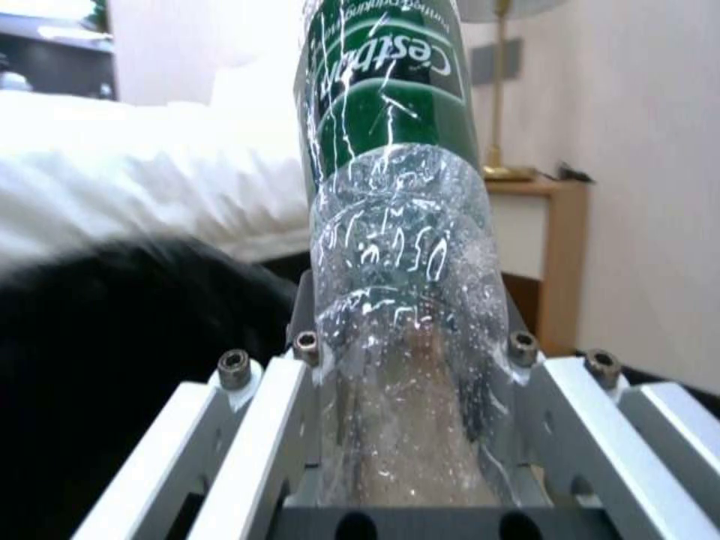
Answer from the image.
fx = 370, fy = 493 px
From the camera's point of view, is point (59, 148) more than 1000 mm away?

Nope

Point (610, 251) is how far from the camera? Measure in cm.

103.0 cm

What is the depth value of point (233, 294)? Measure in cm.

26.9 cm

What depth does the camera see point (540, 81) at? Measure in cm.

112.4 cm

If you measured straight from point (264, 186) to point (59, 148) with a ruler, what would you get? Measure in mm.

337 mm

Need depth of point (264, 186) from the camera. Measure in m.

0.770 m

